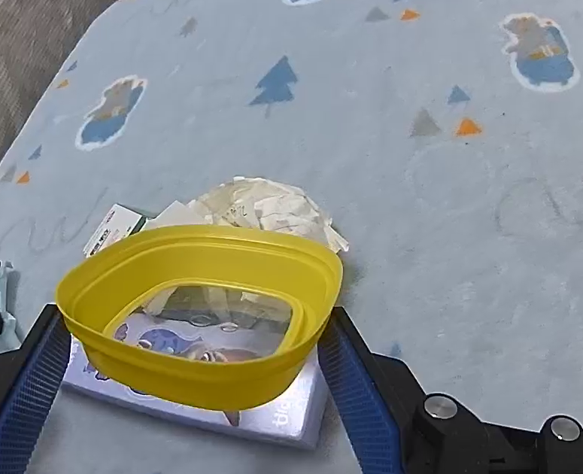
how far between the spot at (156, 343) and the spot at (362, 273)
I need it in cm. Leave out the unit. 10.5
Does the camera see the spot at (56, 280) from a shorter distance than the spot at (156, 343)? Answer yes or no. no
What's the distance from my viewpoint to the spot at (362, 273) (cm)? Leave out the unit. 23.1
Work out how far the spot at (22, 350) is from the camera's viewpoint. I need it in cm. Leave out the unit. 8.6
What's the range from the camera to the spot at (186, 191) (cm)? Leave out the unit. 29.1
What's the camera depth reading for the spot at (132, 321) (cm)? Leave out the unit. 21.0
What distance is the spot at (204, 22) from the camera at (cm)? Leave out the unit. 40.6
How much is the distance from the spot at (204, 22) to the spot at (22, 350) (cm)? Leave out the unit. 39.6
